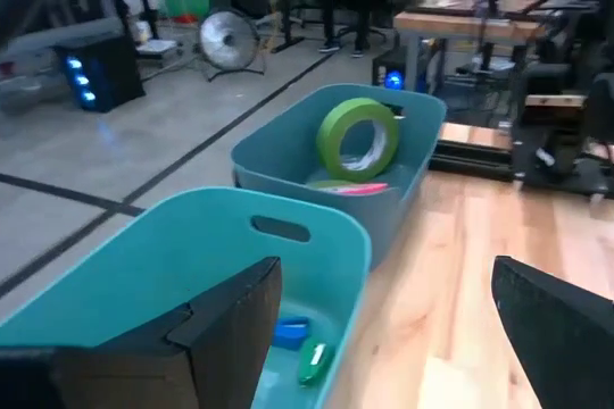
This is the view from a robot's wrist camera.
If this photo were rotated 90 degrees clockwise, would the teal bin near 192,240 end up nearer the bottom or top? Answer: top
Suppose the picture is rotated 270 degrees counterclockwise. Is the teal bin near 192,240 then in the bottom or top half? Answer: top
